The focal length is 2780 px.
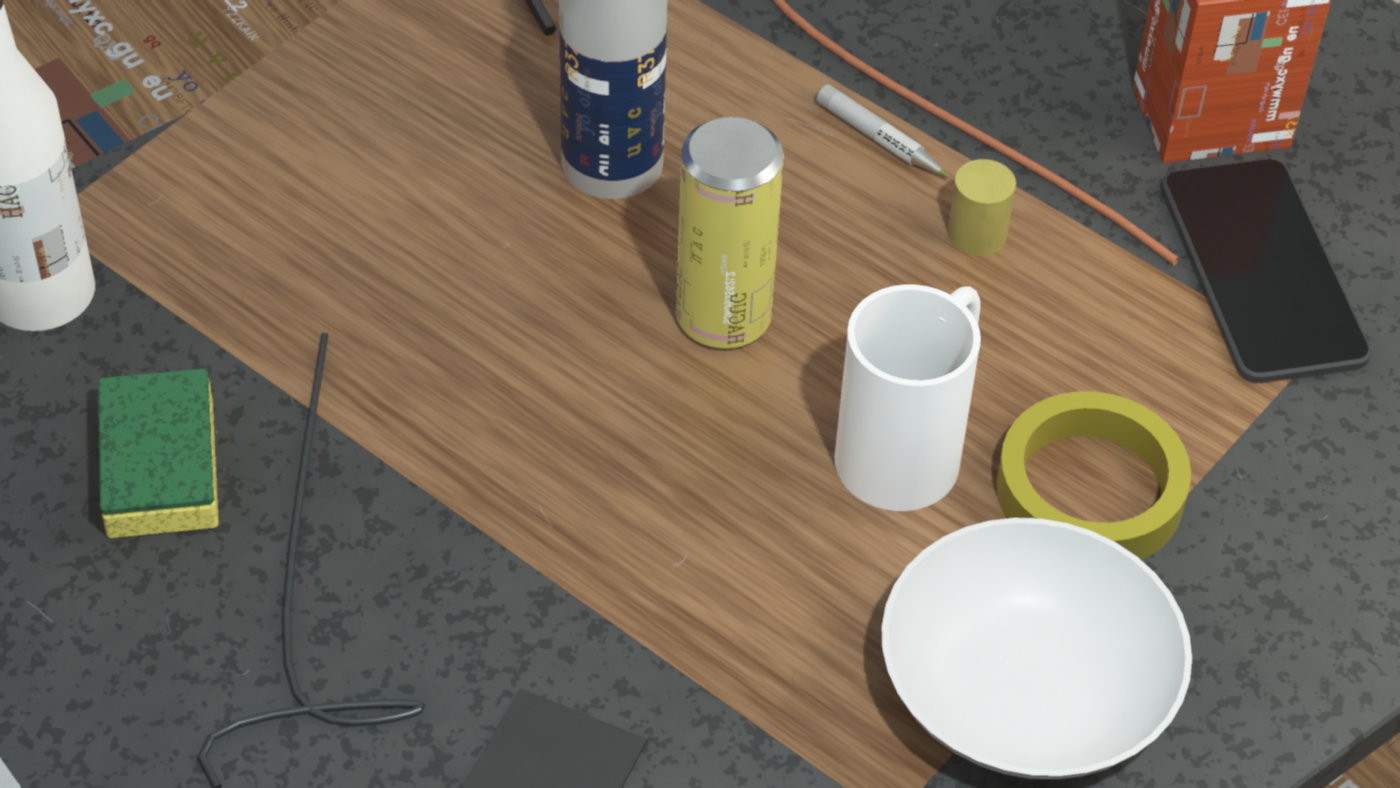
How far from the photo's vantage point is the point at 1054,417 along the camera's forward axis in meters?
1.474

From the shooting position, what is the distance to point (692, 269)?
1.483 meters

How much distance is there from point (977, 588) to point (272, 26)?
170.4 cm

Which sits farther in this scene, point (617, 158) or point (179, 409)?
point (617, 158)

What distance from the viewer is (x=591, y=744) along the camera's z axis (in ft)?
4.465

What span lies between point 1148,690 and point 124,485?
529mm

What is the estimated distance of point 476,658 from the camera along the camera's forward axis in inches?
54.88

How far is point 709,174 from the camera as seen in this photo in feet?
4.677

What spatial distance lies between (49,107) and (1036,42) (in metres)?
0.603

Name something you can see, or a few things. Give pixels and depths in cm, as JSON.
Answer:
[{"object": "bowl", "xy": [1036, 648], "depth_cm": 140.2}]

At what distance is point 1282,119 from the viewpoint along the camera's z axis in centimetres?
161.6

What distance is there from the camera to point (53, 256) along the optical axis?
1.485m

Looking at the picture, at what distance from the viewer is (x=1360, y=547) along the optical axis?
4.769ft

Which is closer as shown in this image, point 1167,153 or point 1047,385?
point 1047,385

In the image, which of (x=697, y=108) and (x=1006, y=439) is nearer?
(x=1006, y=439)

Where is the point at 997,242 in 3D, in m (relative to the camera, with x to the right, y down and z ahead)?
(0.168, -0.086, 1.572)

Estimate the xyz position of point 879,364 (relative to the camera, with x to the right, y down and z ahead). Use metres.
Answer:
(0.095, -0.016, 1.462)

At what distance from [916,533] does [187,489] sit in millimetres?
378
